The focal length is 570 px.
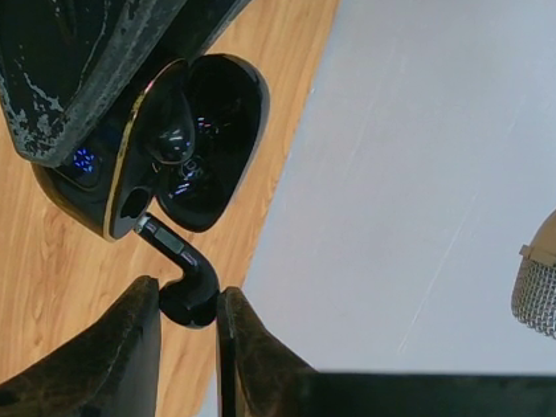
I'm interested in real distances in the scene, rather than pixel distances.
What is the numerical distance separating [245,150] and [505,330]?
566mm

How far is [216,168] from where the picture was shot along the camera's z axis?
0.14 meters

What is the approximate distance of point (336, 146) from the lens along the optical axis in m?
0.72

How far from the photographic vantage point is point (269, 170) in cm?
74.0

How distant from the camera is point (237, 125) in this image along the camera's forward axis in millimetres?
136

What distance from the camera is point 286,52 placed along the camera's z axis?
65.6 centimetres

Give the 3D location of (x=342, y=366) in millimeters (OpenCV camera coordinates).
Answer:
(81, 205, 748)

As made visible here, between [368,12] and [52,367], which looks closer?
[52,367]

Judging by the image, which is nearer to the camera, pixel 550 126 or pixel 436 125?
pixel 550 126

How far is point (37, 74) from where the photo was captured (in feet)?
0.35

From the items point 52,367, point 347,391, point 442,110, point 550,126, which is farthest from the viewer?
point 442,110

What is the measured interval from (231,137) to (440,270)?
1.855ft

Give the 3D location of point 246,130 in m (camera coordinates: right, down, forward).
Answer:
(-0.008, -0.019, 0.137)

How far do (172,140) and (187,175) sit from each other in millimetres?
28

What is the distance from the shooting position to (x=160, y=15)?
0.09 m

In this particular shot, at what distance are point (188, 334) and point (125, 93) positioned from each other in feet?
2.29

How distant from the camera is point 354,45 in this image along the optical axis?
2.267 ft

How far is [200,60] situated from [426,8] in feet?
1.88

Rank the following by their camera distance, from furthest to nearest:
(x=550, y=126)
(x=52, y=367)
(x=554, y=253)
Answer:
(x=550, y=126) > (x=554, y=253) > (x=52, y=367)

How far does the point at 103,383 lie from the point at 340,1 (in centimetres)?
67.9

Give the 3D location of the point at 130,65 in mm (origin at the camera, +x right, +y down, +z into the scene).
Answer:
(-26, -25, 98)

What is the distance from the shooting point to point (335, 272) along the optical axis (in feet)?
2.42
